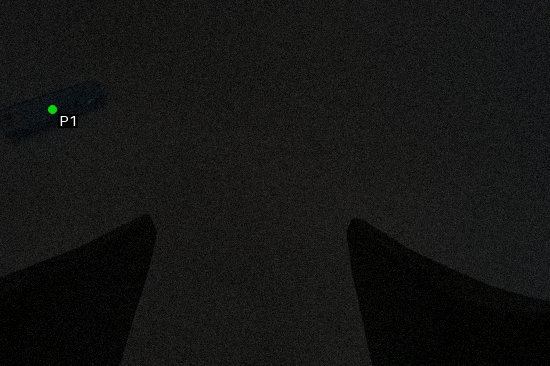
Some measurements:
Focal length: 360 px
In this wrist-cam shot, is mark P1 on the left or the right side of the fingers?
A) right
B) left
B
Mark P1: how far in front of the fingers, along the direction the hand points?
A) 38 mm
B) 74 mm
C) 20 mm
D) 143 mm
D
